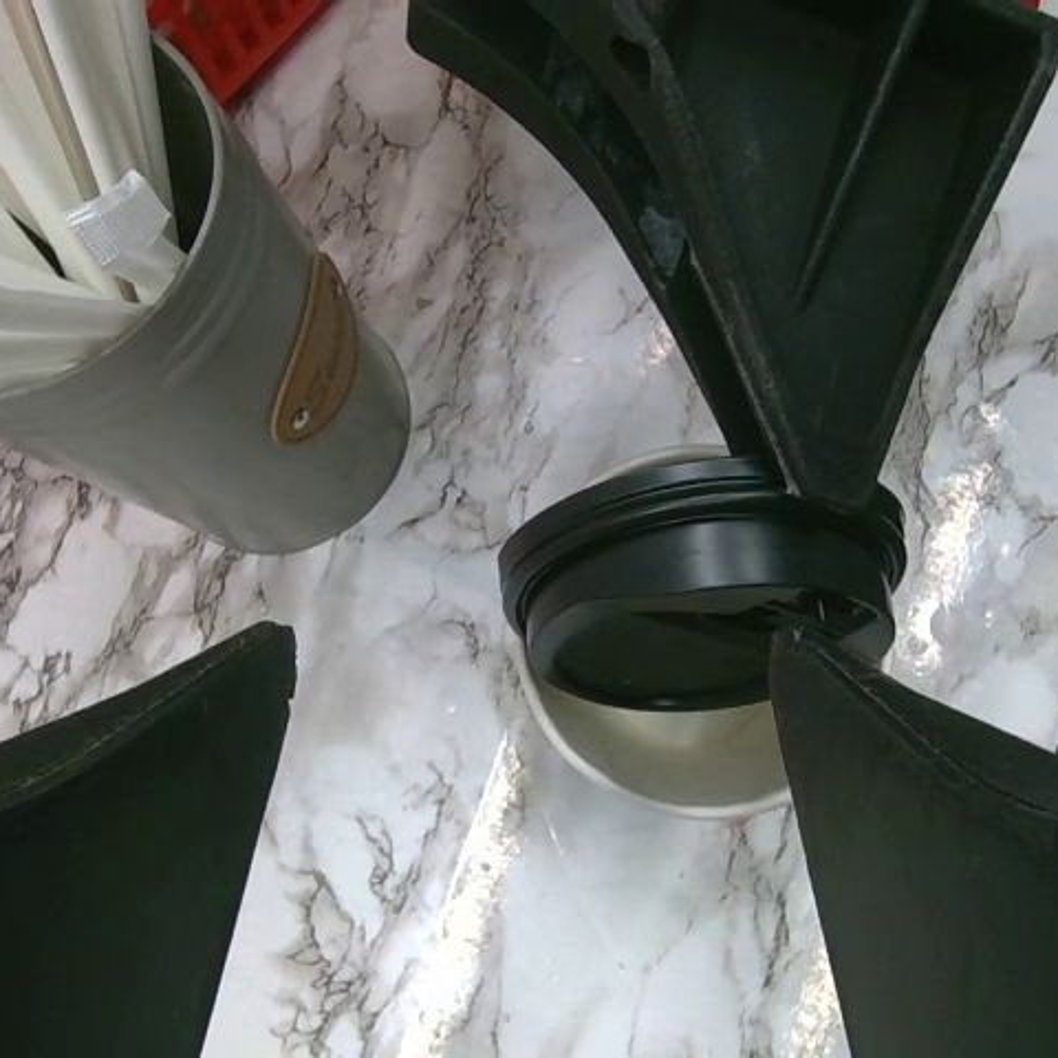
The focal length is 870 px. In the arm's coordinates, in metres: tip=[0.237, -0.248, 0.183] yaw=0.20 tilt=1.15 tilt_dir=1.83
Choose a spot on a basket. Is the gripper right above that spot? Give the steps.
Basket: pixel (230, 38)
Going straight down, the gripper lands at: (559, 676)
Offset right in the image ≈ -0.146 m
Offset up in the image ≈ 0.268 m
Image right, in the arm's axes = (cos(yaw), sin(yaw)) = (cos(0.20), sin(0.20)) = (0.980, 0.199)
Image up, in the arm's axes = (-sin(yaw), cos(yaw)) = (-0.199, 0.980)
Move = offset right · image right + offset up · image up = -0.146 · (0.980, 0.199) + 0.268 · (-0.199, 0.980) = (-0.196, 0.234) m
Goal = tip + move = (0.237, -0.248) + (-0.196, 0.234) = (0.041, -0.014) m
Distance to move = √((-0.196)² + 0.234²) = 0.305 m
Lined up (within 0.02 m)? 0.305 ≥ 0.02, so no
